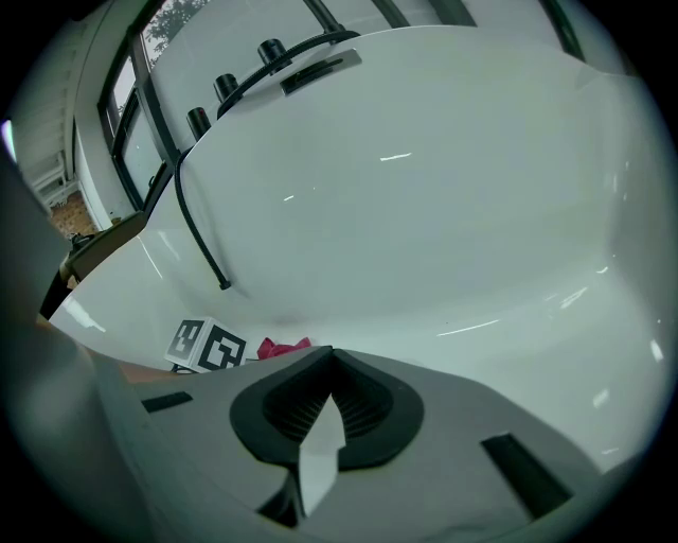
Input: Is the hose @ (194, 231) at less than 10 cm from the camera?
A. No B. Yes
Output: A
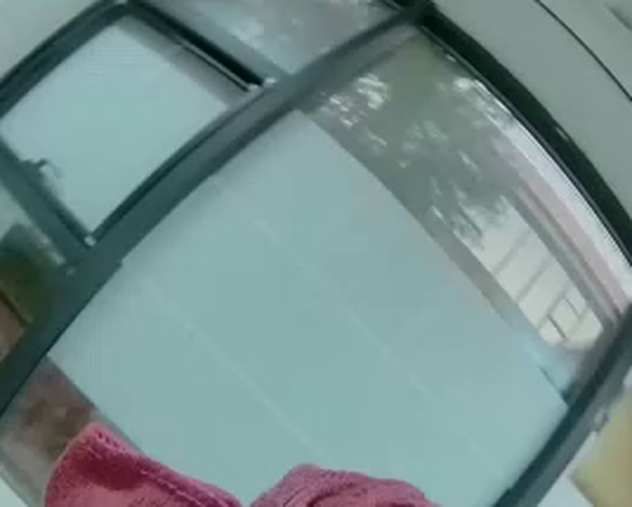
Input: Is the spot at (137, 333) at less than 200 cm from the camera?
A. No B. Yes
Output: B
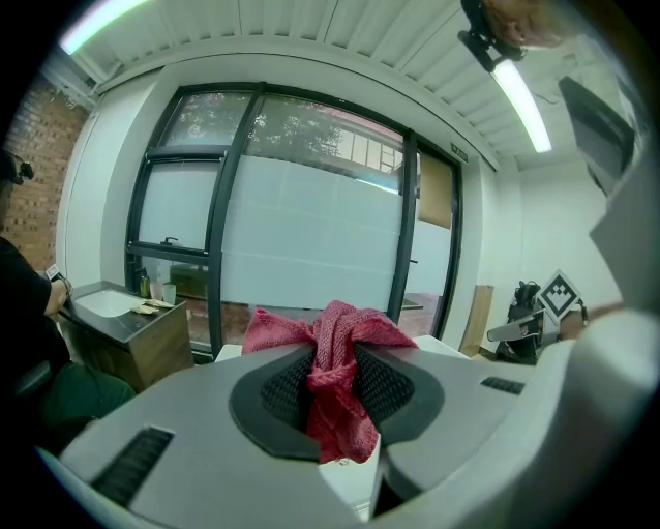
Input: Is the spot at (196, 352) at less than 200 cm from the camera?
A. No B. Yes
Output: B
